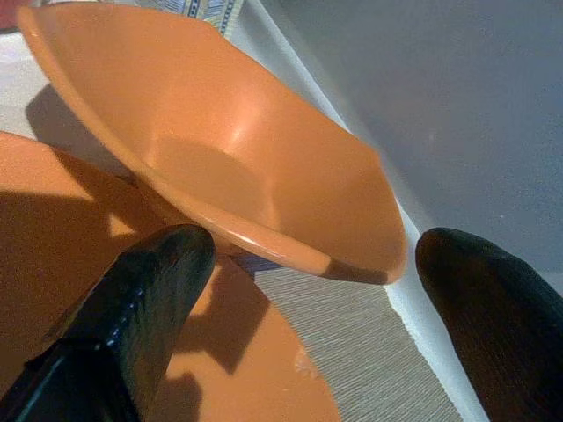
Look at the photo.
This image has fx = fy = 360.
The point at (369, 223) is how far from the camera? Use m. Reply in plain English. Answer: In camera coordinates, the point at (369, 223) has a depth of 0.205 m.
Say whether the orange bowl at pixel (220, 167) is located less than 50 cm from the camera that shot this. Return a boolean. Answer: true
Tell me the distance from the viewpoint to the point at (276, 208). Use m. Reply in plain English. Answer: From the lens, the point at (276, 208) is about 0.241 m away.
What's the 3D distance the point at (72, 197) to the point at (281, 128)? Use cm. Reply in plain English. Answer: From the point at (72, 197) to the point at (281, 128) it is 14.6 cm.
